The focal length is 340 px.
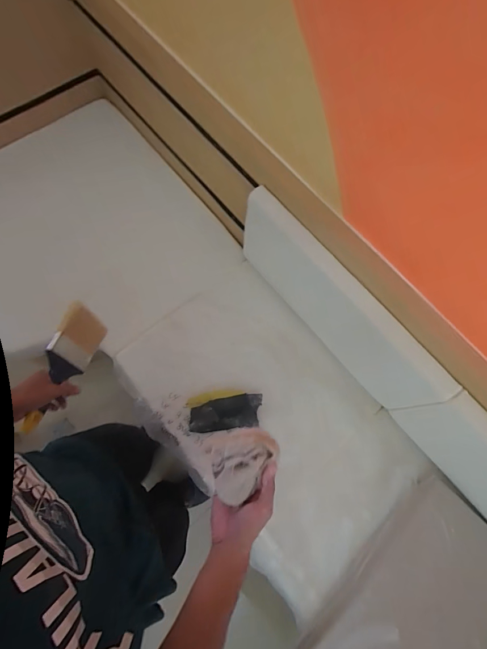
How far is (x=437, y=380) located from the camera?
0.789 metres

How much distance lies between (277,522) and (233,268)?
87.9cm

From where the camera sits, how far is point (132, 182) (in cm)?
167.0

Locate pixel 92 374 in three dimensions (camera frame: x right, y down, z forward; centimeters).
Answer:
(-65.7, 21.8, 146.0)

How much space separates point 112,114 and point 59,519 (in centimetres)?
171.8

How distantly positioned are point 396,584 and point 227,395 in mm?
692

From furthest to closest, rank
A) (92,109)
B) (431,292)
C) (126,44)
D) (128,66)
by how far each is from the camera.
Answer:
1. (92,109)
2. (128,66)
3. (126,44)
4. (431,292)

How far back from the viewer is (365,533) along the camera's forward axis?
3.253 ft

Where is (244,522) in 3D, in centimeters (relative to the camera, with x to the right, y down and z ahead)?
(0.1, 28.6, 48.6)

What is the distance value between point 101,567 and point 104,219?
150.1cm

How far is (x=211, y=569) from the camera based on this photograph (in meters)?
0.463

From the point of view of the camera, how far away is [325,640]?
0.884 metres

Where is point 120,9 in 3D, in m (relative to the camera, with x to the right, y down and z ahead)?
(-0.390, -0.994, 1.061)

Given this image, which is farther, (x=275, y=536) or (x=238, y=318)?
(x=238, y=318)

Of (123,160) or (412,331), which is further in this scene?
(123,160)

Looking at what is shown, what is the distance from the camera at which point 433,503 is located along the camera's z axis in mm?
981

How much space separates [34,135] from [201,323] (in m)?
1.174

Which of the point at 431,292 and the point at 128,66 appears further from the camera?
the point at 128,66

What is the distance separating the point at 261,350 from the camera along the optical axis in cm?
119.7

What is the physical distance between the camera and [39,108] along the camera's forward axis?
147.3cm

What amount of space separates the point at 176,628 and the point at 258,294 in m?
0.985

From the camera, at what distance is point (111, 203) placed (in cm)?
165.2

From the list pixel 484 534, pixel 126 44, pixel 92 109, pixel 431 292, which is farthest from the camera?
pixel 92 109
